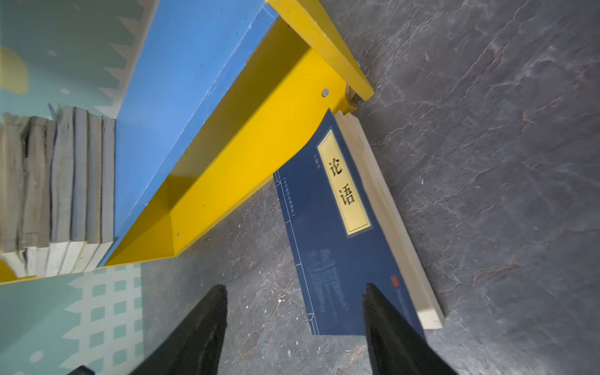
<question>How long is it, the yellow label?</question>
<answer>93 millimetres</answer>
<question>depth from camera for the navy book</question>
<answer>206 millimetres</answer>
